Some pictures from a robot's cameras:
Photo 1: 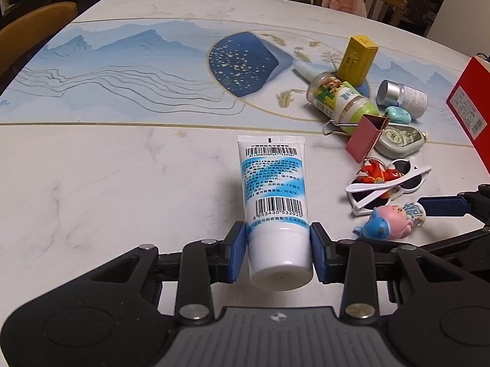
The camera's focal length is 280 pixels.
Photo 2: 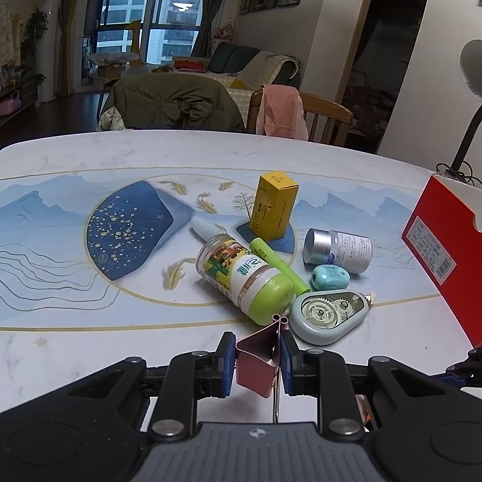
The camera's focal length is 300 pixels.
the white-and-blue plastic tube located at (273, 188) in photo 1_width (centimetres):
3.4
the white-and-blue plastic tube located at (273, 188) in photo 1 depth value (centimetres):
15.8
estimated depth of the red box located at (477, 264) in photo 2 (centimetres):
28.3
